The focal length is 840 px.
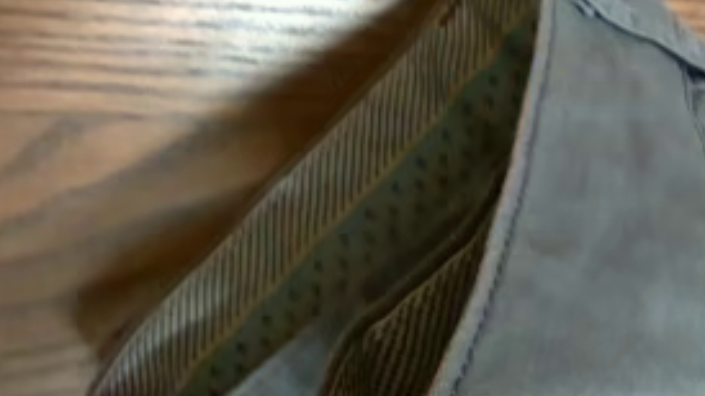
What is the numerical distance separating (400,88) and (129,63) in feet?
0.21

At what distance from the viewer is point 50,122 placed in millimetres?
205

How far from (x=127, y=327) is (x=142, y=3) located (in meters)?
0.08

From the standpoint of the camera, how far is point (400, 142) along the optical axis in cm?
20.2

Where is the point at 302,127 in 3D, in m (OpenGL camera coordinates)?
(-0.013, 0.018, -0.220)

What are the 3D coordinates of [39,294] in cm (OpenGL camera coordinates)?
(-7.7, -2.4, -21.3)

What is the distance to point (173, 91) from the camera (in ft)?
0.69

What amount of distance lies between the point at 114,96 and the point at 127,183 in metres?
0.02

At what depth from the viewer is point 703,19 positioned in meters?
0.24

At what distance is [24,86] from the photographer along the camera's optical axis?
20.1 centimetres

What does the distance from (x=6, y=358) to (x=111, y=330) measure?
2.6cm

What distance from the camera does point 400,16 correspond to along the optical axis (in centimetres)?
22.0

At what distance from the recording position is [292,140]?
0.723ft

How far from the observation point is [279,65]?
8.46 inches

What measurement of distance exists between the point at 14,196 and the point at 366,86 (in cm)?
8.9

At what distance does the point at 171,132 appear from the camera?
0.21m

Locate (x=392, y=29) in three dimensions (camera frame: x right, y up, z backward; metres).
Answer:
(0.011, 0.044, -0.220)
